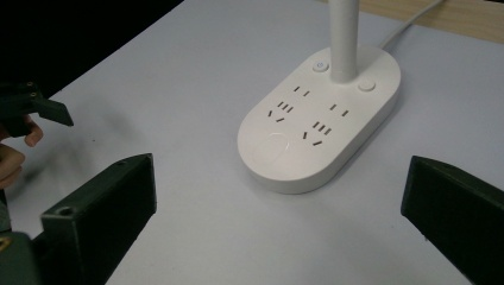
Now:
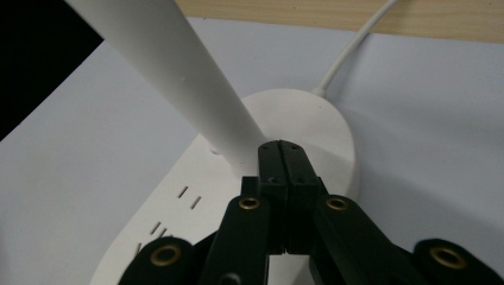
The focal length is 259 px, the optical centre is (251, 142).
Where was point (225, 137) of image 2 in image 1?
[345, 52]
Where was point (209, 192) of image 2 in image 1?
[315, 89]
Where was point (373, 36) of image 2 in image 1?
[414, 26]
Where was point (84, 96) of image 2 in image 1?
[179, 35]
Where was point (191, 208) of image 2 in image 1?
[304, 96]
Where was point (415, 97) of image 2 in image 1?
[433, 63]
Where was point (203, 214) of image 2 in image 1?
[312, 98]
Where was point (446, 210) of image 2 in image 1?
[440, 114]
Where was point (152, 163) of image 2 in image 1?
[253, 82]
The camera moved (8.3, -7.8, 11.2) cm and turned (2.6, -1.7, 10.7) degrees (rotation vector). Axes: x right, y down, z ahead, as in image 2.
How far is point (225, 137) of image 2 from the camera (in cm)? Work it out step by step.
In image 1: (345, 52)
Lens distortion: small
Corrected for the turn = (345, 52) rotated by (-2.6, 1.7, -10.7) degrees = (335, 48)
Parallax in x = 335 - 225 = 110 px
Pixels from centre = 335 - 251 = 84 px
Depth = (focal length * move right - pixels from centre * move ahead) / parallax = (259 * 8.3 - 84 * 11.2) / 110 = (2149.7 - 940.8) / 110 = 1208.9 / 110 = 11.0 cm
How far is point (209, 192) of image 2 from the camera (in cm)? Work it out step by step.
In image 1: (315, 89)
Lens distortion: small
Corrected for the turn = (315, 89) rotated by (-2.6, 1.7, -10.7) degrees = (313, 89)
Parallax in x = 313 - 209 = 104 px
Pixels from centre = 313 - 251 = 62 px
Depth = (focal length * move right - pixels from centre * move ahead) / parallax = (259 * 8.3 - 62 * 11.2) / 104 = (2149.7 - 694.4) / 104 = 1455.3 / 104 = 14.0 cm
